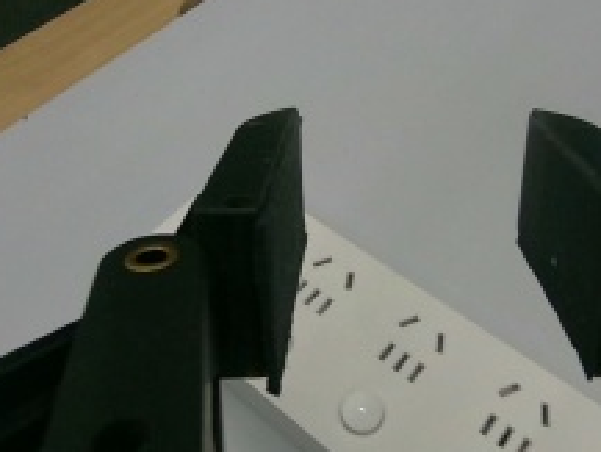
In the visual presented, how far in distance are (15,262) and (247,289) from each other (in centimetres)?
24.8

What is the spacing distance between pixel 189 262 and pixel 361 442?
0.143 metres

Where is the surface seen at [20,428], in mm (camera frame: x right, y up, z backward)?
(-32, -23, -74)

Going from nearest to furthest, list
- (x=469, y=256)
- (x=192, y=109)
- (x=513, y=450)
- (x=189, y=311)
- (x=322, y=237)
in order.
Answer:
(x=189, y=311), (x=513, y=450), (x=322, y=237), (x=469, y=256), (x=192, y=109)

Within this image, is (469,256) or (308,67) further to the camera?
(308,67)

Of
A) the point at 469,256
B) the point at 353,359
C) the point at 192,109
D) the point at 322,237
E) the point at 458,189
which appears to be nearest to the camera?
the point at 353,359

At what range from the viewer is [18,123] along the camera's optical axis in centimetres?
35.2

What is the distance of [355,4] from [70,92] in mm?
183

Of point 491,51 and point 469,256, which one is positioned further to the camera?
point 491,51

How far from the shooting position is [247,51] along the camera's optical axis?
368 mm

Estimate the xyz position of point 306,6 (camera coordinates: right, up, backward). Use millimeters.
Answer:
(4, 144, -389)

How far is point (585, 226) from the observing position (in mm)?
83

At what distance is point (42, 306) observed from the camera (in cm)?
28.2

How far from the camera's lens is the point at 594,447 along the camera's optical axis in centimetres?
18.8

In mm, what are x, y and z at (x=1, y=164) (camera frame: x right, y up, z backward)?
(-156, 33, -335)

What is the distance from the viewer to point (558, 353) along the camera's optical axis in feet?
0.778

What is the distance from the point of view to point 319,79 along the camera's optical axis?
34.6 cm

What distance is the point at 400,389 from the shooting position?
0.208 meters

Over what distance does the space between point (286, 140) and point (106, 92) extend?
28.9 cm

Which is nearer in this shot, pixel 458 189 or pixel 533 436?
pixel 533 436

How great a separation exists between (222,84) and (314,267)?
15.8cm

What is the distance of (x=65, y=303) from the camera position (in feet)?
0.925

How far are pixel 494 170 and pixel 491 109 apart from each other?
0.144 feet
